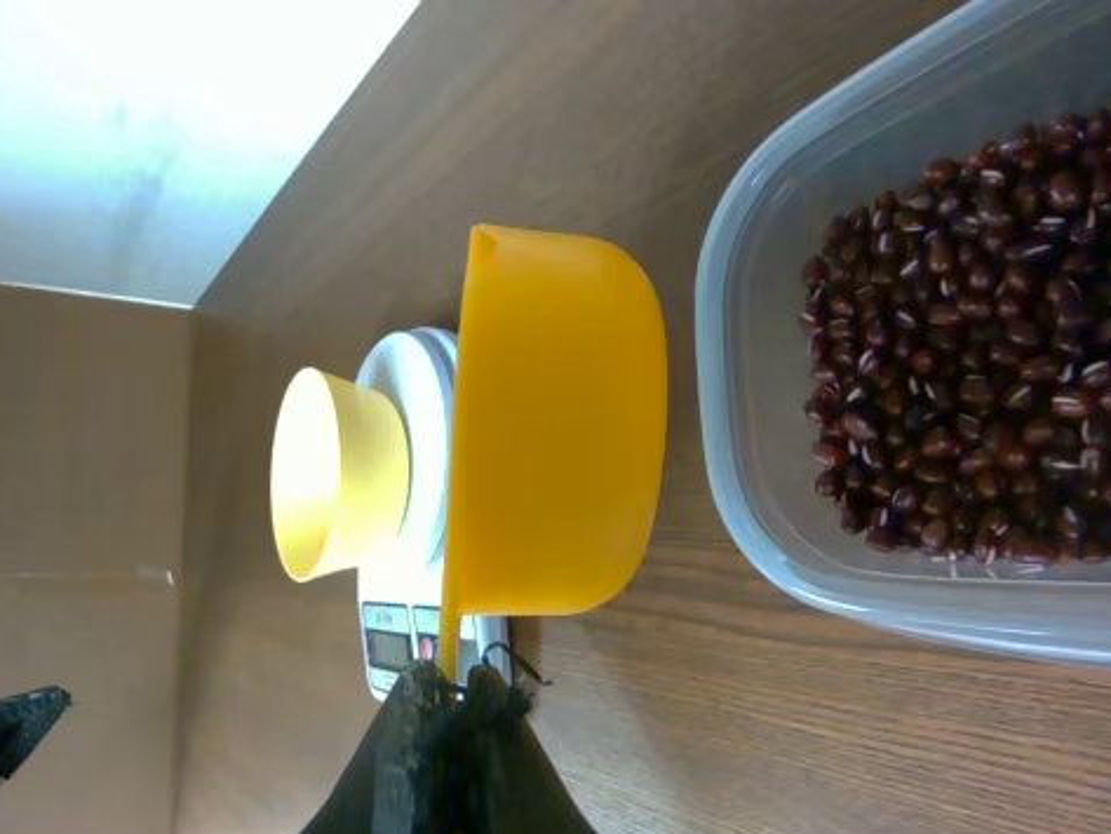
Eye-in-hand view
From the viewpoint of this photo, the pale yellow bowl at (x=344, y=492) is 38 centimeters away.
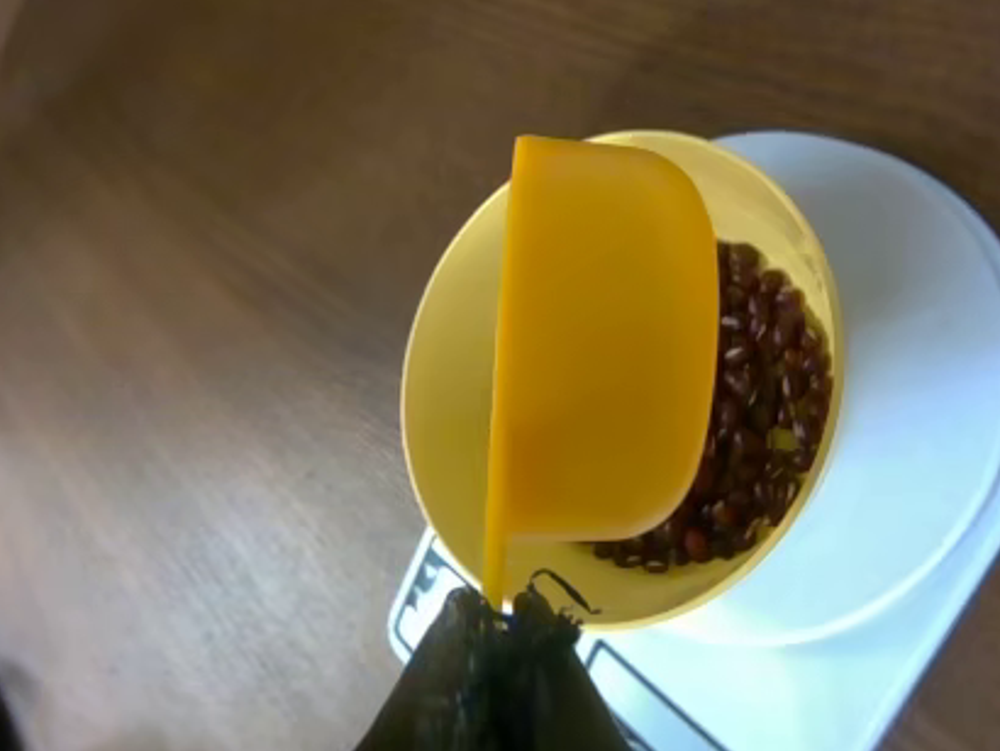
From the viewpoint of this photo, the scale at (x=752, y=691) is 21 centimeters away.
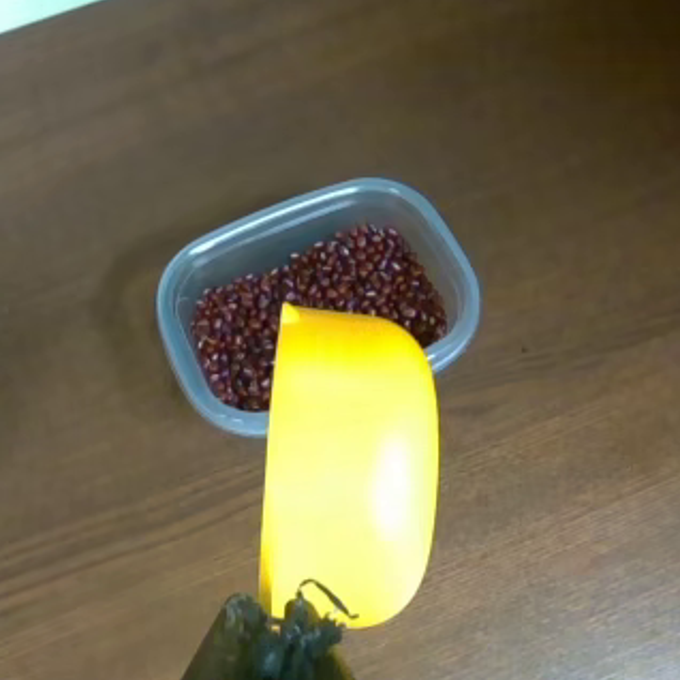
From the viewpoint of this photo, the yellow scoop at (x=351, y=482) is 10 centimeters away.
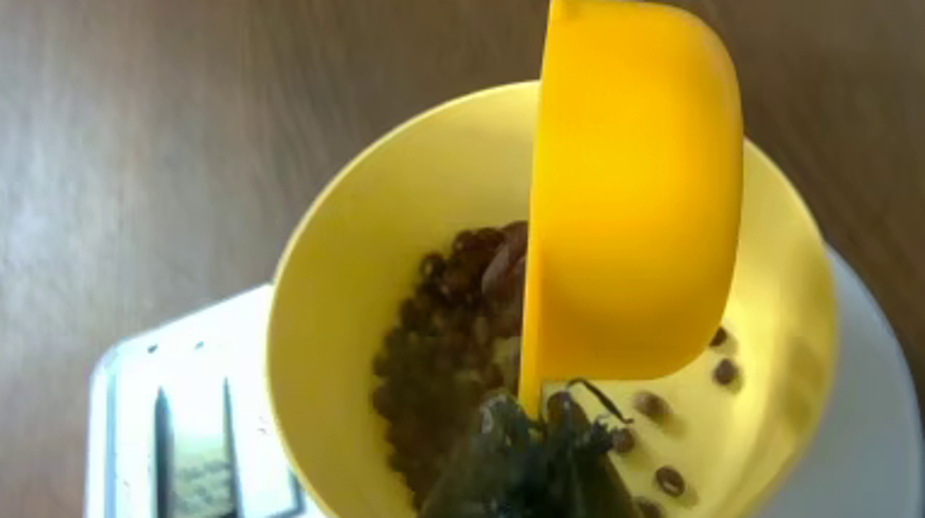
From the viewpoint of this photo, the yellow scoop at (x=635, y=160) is 11 centimeters away.
